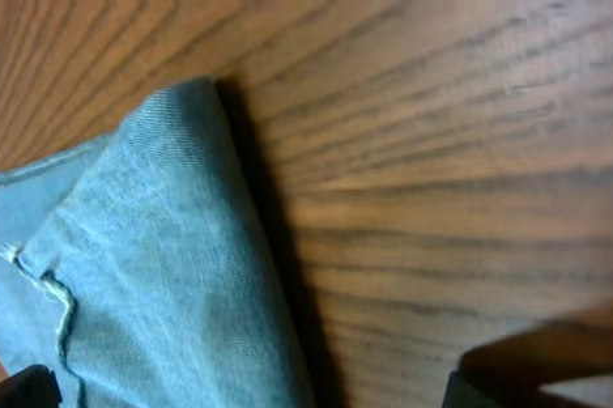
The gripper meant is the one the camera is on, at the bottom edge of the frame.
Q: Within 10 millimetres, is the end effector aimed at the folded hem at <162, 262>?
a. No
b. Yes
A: a.
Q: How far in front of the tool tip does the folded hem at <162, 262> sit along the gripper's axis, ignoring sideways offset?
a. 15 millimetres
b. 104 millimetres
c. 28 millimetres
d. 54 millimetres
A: d.
